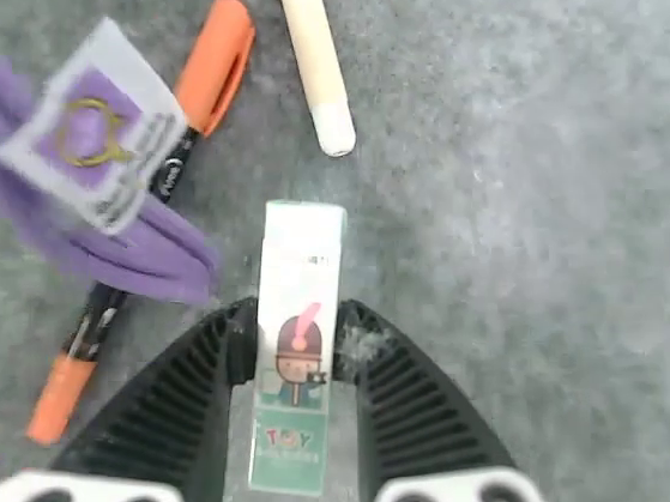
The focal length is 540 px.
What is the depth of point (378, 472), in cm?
8.6
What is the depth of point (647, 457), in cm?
17.1
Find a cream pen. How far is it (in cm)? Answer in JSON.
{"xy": [309, 41], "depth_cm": 17.2}
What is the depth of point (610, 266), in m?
0.178
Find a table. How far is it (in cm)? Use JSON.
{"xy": [535, 180], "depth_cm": 18.0}
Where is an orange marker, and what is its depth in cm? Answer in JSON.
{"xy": [205, 73], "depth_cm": 16.3}
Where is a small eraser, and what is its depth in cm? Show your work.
Pixel: (301, 256)
Endpoints: (283, 493), (306, 203)
Span in the image = √((306 - 283)² + (493 - 203)²) = 291 px
Actual span ≈ 6.8 cm
Distance = focal length × actual span / span in the image = 540 × 6.8 / 291 = 12.6 cm
